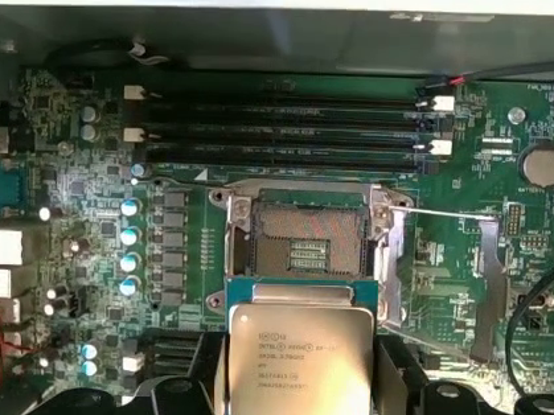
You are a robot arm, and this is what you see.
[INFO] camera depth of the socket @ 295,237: 0.266 m.
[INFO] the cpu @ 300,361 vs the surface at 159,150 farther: The surface at 159,150.
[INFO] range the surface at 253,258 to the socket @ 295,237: 0.025 m.
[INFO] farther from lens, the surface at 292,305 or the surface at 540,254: The surface at 540,254.
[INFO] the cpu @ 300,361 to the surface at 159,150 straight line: 0.161 m.
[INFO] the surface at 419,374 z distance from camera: 0.123 m.
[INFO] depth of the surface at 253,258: 0.269 m.
